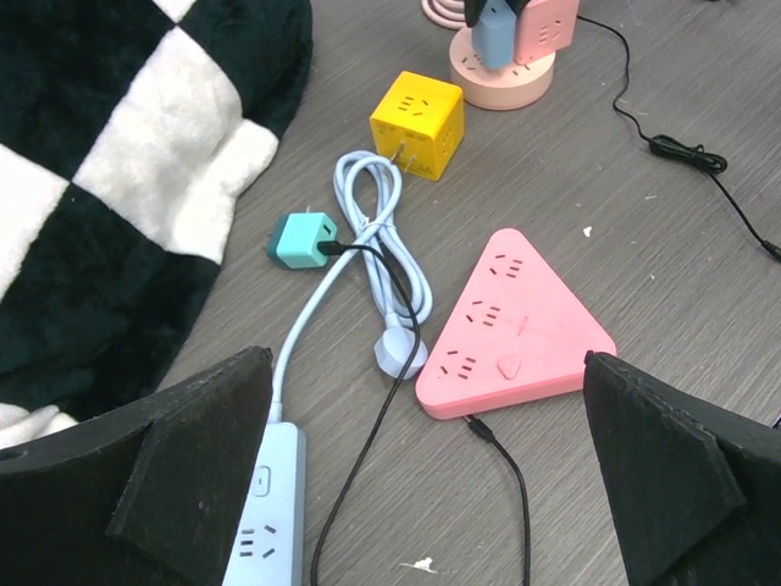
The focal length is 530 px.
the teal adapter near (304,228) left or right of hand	left
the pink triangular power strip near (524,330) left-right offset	right by 2.5 inches
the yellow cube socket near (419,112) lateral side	left
